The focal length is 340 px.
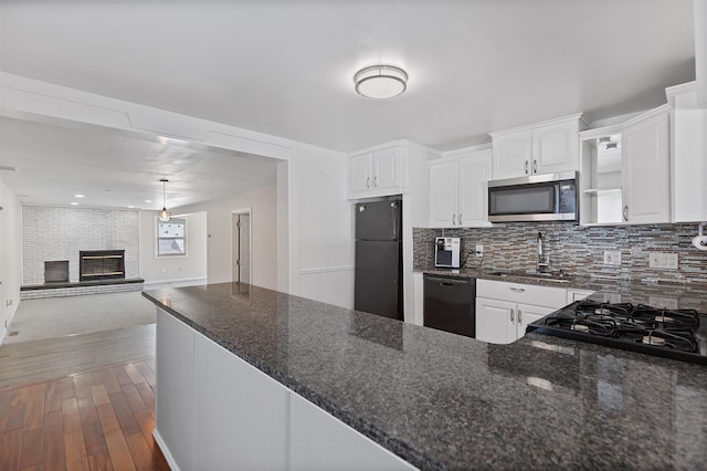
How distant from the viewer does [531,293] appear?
2.79 metres

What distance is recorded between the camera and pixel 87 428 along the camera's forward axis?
2357 mm

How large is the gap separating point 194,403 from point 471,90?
2537mm

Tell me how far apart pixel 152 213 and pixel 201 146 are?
9.26 metres

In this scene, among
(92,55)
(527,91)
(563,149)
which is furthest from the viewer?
(563,149)

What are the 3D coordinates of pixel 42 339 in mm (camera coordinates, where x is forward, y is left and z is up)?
(4531, 4182, -1404)

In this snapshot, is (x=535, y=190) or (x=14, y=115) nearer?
(x=14, y=115)

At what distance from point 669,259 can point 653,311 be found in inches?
58.6

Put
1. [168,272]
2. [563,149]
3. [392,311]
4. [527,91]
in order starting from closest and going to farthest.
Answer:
[527,91] → [563,149] → [392,311] → [168,272]

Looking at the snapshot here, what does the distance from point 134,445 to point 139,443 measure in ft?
0.10

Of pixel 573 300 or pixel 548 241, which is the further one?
pixel 548 241

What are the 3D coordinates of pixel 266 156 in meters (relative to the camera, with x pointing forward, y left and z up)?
(3.44, 0.89, 0.81)

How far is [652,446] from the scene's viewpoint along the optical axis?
1.80ft

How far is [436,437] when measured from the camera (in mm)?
572

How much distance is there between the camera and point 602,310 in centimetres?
160

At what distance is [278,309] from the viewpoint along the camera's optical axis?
1620mm

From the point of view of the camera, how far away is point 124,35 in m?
1.75

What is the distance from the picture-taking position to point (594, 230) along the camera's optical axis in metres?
3.02

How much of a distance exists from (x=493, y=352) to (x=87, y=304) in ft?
30.9

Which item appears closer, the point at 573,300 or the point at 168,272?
the point at 573,300

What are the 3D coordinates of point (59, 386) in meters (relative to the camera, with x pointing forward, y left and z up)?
(3.01, 2.63, -1.35)

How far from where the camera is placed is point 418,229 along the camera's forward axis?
149 inches

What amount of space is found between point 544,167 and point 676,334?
2187 millimetres
